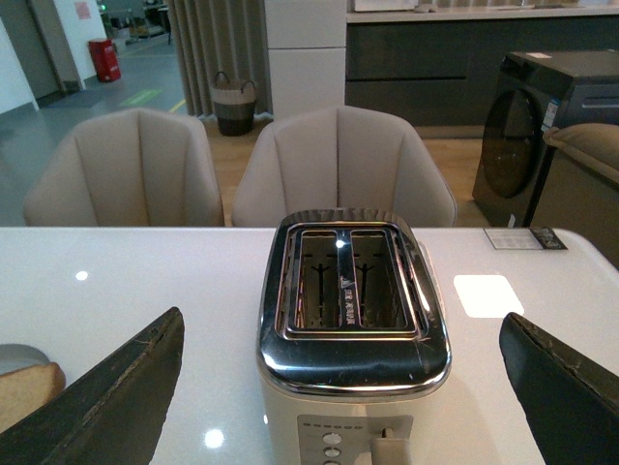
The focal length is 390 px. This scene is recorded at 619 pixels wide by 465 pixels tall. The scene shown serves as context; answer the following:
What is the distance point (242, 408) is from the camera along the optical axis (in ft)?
1.49

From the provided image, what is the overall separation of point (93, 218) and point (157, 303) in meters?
0.49

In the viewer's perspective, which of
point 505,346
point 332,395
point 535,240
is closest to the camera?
point 505,346

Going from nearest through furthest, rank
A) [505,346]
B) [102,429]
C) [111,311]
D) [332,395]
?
[102,429]
[505,346]
[332,395]
[111,311]

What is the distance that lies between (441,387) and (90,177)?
95.2 centimetres

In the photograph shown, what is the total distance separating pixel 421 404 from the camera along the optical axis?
0.875 ft

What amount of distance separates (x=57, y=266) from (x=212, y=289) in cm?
30.2

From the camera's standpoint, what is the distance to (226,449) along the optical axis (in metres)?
0.41

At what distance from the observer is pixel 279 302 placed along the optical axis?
327 millimetres

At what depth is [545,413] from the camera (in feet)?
0.27

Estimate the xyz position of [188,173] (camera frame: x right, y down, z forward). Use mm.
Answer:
(-289, -149, 915)

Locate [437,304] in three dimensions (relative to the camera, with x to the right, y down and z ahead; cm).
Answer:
(10.8, 5.7, 32.5)

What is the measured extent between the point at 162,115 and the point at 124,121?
3.81 inches

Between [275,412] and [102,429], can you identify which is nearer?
[102,429]

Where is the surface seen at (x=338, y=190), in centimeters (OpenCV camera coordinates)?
(7.0, -11.0, 91.5)

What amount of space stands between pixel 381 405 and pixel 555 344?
202 millimetres

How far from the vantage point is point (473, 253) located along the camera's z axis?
70.7cm

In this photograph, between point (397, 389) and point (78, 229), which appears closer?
point (397, 389)

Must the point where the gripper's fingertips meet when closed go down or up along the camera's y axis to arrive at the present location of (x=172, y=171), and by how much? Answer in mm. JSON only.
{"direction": "up", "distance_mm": 180}

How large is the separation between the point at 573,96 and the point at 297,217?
1.61m

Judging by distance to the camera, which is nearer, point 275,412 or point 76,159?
point 275,412

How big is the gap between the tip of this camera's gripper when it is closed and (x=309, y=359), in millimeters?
188

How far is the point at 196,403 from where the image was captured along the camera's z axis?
45.8cm

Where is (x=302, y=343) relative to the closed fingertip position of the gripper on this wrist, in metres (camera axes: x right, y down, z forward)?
(-0.013, 0.058, 0.189)

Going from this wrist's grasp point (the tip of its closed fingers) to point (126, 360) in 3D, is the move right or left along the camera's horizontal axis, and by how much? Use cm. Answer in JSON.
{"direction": "left", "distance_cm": 4.5}

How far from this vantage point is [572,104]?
5.050ft

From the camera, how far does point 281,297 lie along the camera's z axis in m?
0.33
